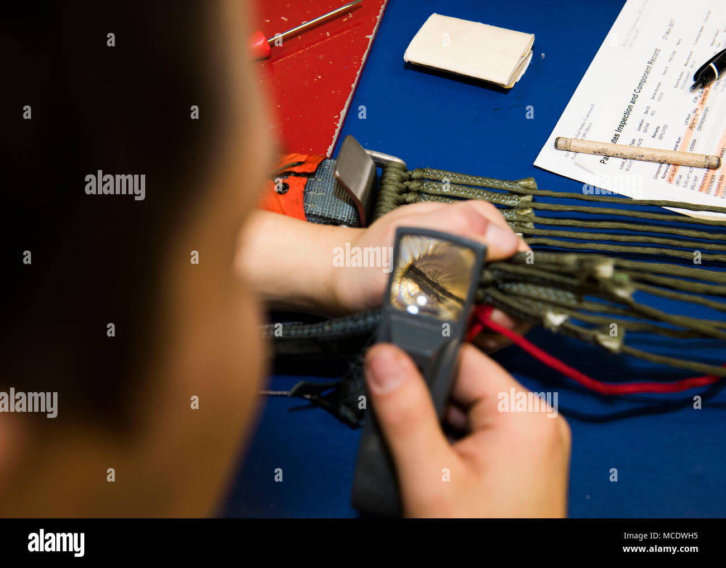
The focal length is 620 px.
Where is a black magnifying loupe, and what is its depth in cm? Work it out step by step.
Location: (423, 336)
Edge pixels: (370, 512), (447, 234)
Span in pixels = sqrt((447 - 370)^2 + (512 - 234)^2) = 288 px
True span ≈ 12.2 cm
Depth = focal length * true span / span in pixels = 620 * 12.2 / 288 = 26.3 cm
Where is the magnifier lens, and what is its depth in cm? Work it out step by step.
Location: (431, 277)
Edge pixels: (413, 235), (449, 319)
Span in pixels = sqrt((449 - 413)^2 + (319 - 235)^2) = 91 px
True span ≈ 4.4 cm
Depth = focal length * true span / span in pixels = 620 * 4.4 / 91 = 30.0 cm
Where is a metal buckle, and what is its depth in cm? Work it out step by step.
Location: (360, 173)
Edge pixels: (354, 138), (363, 226)
Span in pixels = sqrt((363 - 354)^2 + (226 - 138)^2) = 88 px
True span ≈ 5.1 cm
Depth = focal length * true span / span in pixels = 620 * 5.1 / 88 = 35.9 cm
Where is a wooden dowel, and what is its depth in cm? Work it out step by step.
Location: (638, 152)
Edge pixels: (554, 142), (720, 164)
Span in pixels = sqrt((720 - 554)^2 + (164 - 142)^2) = 167 px
True span ≈ 10.2 cm
Depth = focal length * true span / span in pixels = 620 * 10.2 / 167 = 37.9 cm
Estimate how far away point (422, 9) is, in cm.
46.5
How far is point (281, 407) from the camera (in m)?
0.344
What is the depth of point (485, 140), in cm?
40.7
